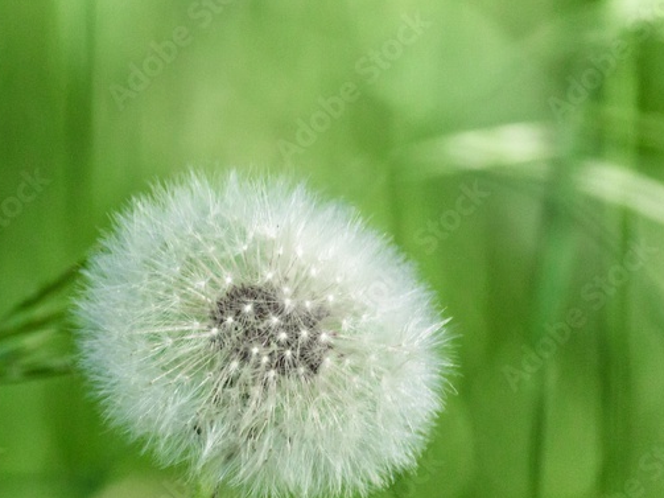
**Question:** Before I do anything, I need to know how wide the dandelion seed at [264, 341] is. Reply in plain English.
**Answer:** 4.6cm

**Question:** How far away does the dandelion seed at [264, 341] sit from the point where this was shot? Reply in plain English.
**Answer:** Roughly 20.0cm.

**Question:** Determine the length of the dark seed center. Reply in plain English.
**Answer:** About 1.5cm, I think.

